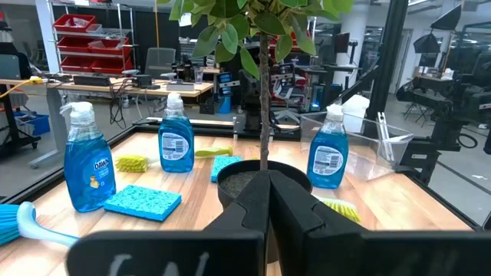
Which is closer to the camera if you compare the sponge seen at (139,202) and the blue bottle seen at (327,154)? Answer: The sponge.
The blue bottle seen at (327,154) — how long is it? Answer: 6.5 inches.
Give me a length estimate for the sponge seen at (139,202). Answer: 4.2 inches.
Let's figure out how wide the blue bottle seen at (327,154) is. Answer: 2.8 inches.
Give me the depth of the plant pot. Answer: 14.5 inches.
